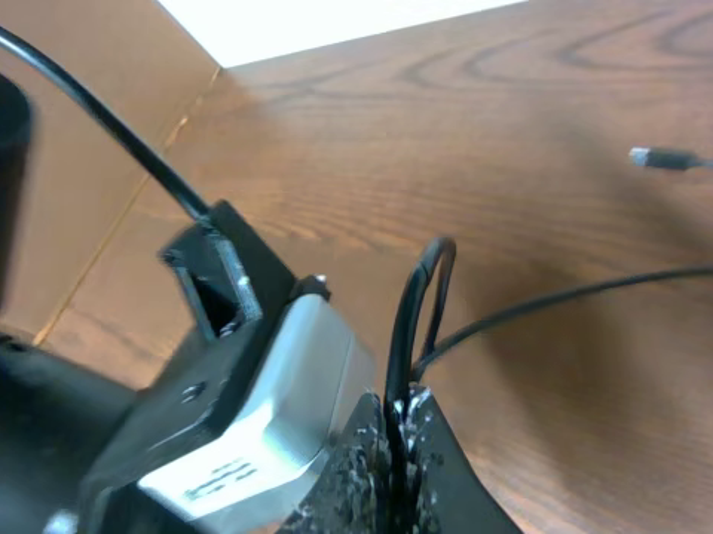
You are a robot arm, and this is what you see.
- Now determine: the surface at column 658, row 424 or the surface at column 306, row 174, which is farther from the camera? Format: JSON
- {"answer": "surface at column 306, row 174"}
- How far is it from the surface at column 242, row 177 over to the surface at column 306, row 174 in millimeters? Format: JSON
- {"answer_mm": 134}
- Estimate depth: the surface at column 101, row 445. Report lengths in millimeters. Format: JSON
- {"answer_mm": 135}
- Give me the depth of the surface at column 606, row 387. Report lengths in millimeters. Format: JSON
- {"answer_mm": 310}
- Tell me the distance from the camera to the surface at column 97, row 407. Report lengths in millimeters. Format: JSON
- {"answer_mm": 142}
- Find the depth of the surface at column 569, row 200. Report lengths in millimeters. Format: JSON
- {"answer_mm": 392}
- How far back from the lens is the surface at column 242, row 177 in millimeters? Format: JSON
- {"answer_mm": 713}
